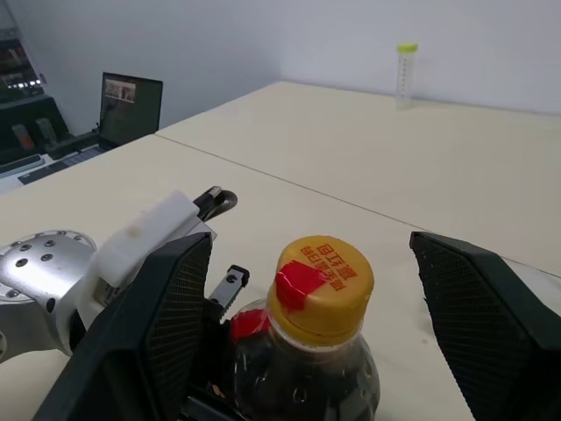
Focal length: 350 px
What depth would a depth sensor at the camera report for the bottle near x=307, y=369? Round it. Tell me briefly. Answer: About 0.11 m.
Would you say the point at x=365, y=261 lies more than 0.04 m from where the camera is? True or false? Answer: True
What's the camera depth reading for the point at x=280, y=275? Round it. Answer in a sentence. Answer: It's about 0.10 m away.
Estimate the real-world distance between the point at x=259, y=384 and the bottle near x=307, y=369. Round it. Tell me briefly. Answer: Around 0.02 m.
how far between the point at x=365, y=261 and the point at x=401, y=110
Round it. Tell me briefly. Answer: About 0.62 m.
